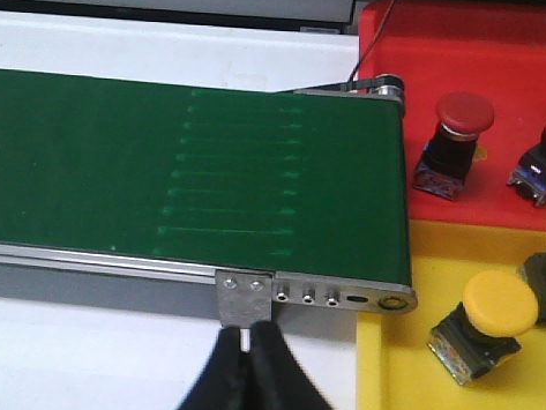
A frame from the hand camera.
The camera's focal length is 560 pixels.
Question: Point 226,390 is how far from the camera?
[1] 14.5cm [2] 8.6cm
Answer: 2

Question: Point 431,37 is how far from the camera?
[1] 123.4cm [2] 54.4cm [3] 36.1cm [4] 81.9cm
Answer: 2

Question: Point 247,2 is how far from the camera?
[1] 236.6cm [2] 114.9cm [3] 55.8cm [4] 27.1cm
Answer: 3

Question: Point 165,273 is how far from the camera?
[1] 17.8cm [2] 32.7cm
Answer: 2

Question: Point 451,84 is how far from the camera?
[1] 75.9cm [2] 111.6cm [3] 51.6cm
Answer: 3

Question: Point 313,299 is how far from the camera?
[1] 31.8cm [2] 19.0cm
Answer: 1

